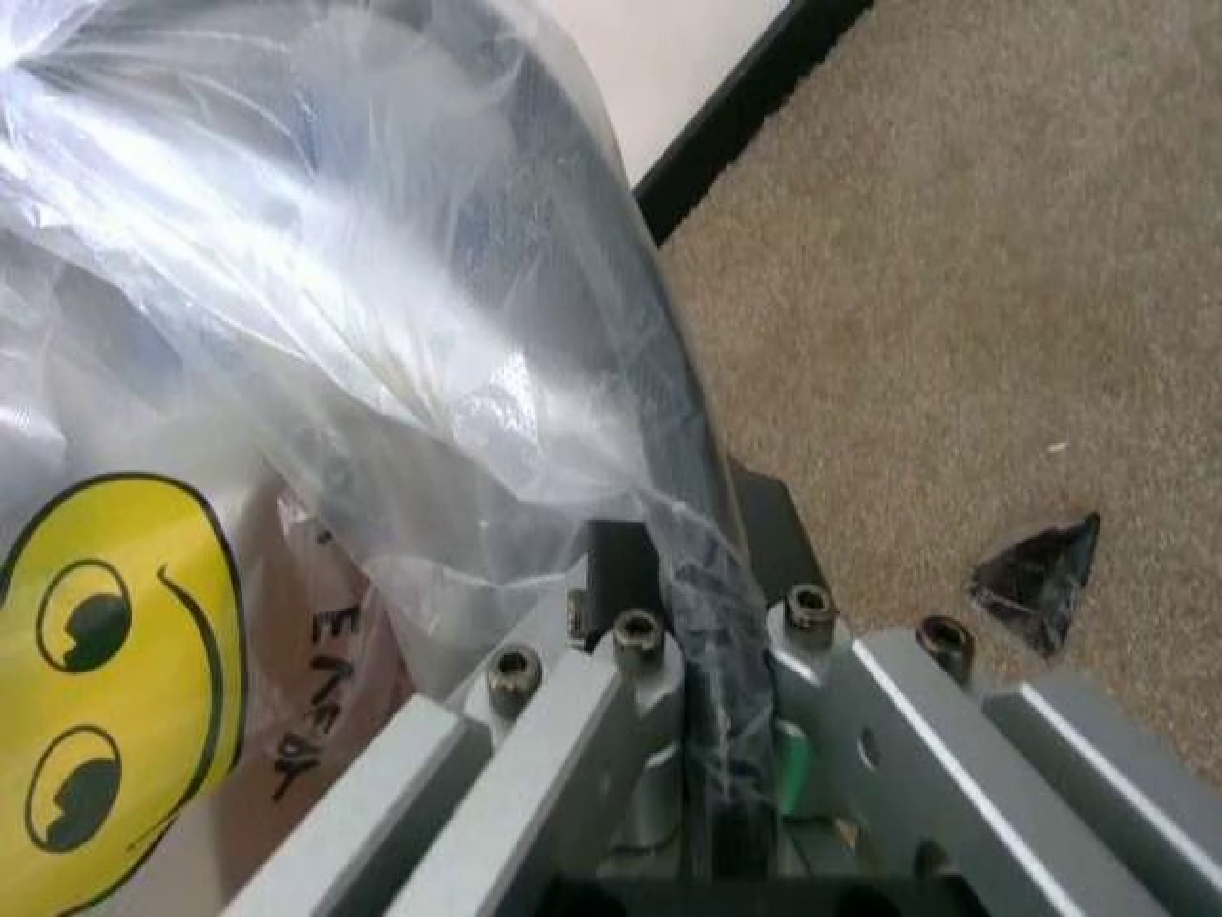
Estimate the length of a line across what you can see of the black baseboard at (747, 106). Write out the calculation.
Actual span ~ 4.2 cm
Edge pixels: (722, 84), (762, 119)
Span in pixels = sqrt((762 - 722)**2 + (119 - 84)**2) = 53 px
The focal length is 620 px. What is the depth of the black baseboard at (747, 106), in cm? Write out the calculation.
Depth = focal length * actual span / span in pixels = 620 * 4.2 / 53 = 49.1 cm
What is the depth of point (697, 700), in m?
0.091
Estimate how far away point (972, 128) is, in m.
0.404
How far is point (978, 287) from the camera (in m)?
0.375
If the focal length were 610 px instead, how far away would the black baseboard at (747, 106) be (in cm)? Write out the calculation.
Depth = focal length * actual span / span in pixels = 610 * 4.2 / 53 = 48.3 cm
